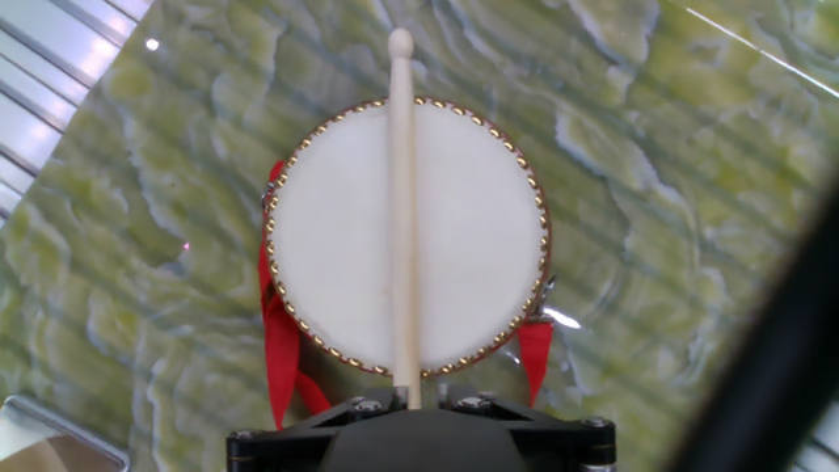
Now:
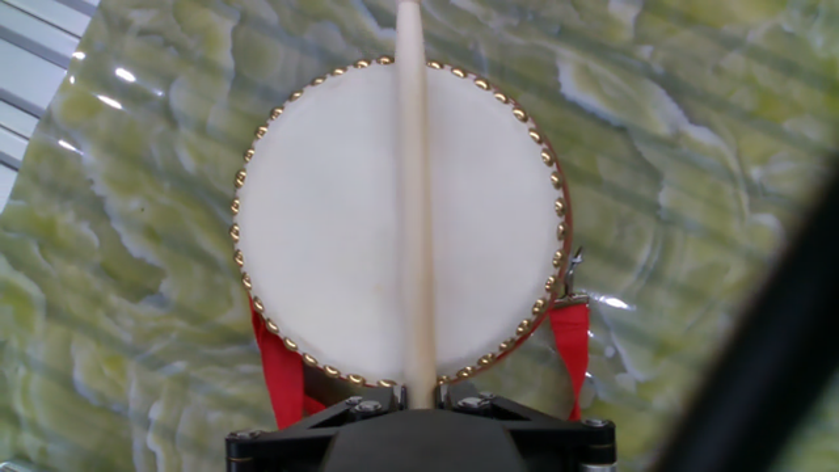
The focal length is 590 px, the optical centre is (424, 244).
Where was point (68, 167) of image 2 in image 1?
[110, 136]
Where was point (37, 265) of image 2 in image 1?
[68, 221]
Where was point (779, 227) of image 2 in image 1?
[721, 281]
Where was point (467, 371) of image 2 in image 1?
[448, 368]
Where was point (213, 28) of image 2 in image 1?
[260, 33]
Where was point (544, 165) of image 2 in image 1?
[535, 207]
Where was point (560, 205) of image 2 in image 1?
[544, 241]
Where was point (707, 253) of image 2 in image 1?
[658, 295]
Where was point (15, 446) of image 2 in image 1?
[23, 382]
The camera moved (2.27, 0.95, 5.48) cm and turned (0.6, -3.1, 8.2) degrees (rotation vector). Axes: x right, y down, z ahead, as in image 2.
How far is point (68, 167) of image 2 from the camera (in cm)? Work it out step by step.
Same point in image 1: (110, 136)
Lens distortion: small
Without the rotation = (110, 136) rotated by (-0.6, 3.1, -8.2) degrees = (139, 187)
Parallax in x = 139 - 68 = 71 px
Pixels from centre = 139 - 424 = -285 px
Depth = (focal length * move right - pixels from centre * move ahead) / parallax = (590 * 2.27 - (-285) * 5.48) / 71 = (1339.3 - (-1561.8)) / 71 = 2901.1 / 71 = 40.9 cm
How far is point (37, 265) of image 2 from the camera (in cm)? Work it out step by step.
Same point in image 1: (68, 221)
Lens distortion: small
Without the rotation = (68, 221) rotated by (-0.6, 3.1, -8.2) degrees = (111, 275)
Parallax in x = 111 - 37 = 74 px
Pixels from centre = 111 - 424 = -313 px
Depth = (focal length * move right - pixels from centre * move ahead) / parallax = (590 * 2.27 - (-313) * 5.48) / 74 = (1339.3 - (-1715.24)) / 74 = 3054.54 / 74 = 41.3 cm
